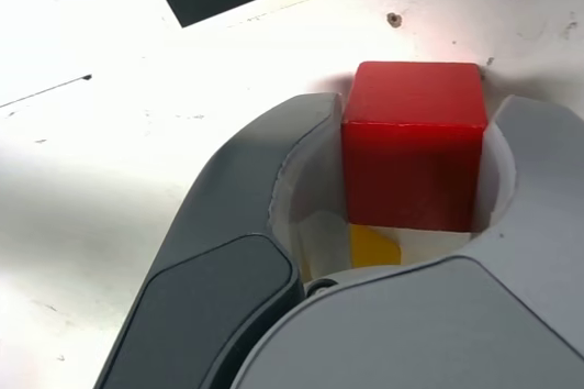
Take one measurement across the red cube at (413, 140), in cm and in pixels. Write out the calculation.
True span ≈ 5.4 cm
Edges: (409, 227), (417, 63)
Apparent span = √((417 − 409)² + (227 − 63)²) = 164 px
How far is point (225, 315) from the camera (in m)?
0.064
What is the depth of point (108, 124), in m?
0.187
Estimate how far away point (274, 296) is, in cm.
6.6
